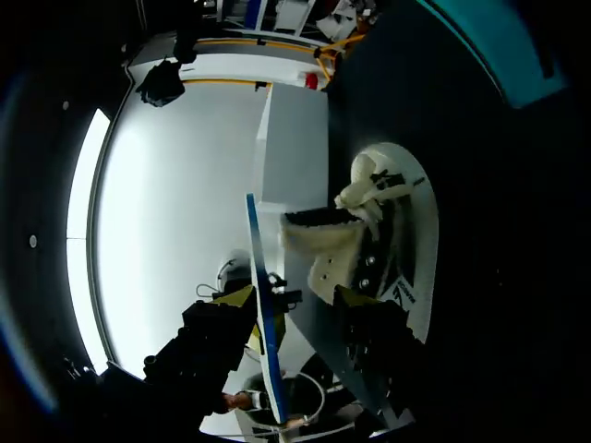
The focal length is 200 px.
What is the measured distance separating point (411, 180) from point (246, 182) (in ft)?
5.217

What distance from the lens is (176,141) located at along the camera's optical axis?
146.0 cm

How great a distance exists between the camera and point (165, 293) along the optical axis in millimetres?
1354

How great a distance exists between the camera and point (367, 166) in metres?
0.171

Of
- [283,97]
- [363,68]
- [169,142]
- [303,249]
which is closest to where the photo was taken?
[303,249]

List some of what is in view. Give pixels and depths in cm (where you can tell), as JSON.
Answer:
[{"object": "shoe", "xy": [387, 230], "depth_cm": 15.2}, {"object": "insole", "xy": [261, 278]}]

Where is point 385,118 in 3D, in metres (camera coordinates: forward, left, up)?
(0.230, -0.126, 0.143)

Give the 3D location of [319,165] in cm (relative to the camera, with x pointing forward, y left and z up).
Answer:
(40.7, -4.8, 11.4)

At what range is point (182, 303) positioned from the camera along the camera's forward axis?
1391mm

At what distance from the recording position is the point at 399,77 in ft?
0.611

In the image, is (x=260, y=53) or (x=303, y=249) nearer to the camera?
(x=303, y=249)

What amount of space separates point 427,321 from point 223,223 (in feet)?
5.213

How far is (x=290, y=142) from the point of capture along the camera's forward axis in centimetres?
38.8

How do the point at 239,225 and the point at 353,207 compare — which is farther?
the point at 239,225

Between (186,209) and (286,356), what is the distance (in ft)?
5.548

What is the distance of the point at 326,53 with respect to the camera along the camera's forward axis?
1.481 metres

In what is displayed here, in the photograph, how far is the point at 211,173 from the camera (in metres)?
1.542

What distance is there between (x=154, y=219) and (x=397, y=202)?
180.1cm
